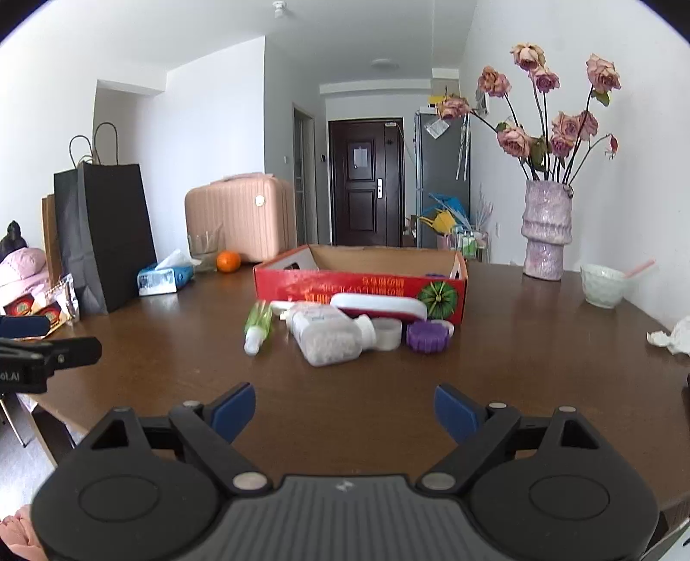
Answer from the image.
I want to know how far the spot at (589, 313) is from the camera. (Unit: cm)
roughly 45.7 cm
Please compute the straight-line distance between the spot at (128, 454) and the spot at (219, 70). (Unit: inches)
roughly 145.1 in
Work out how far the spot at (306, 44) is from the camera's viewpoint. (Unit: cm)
roughly 251.7 cm
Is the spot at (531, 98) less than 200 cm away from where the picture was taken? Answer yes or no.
yes
